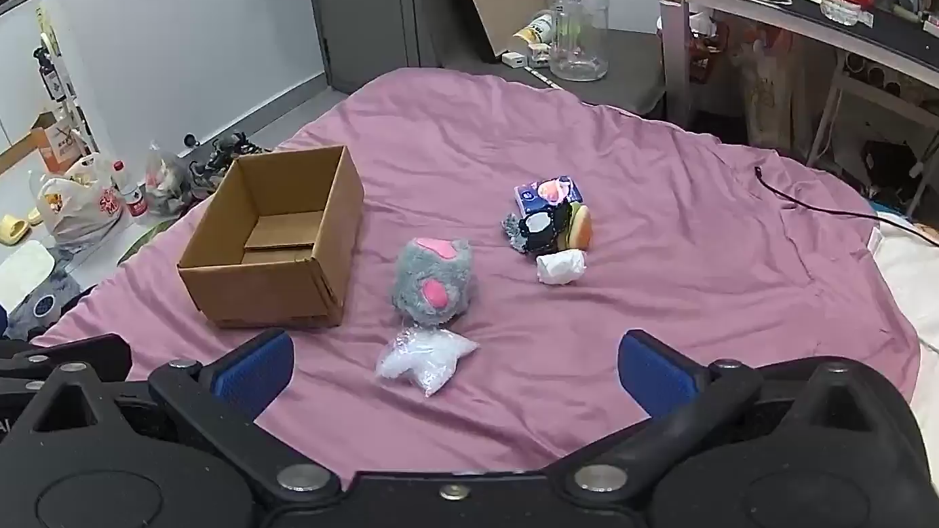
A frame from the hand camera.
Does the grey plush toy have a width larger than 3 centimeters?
Yep.
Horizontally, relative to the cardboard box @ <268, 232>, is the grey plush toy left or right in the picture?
Right.
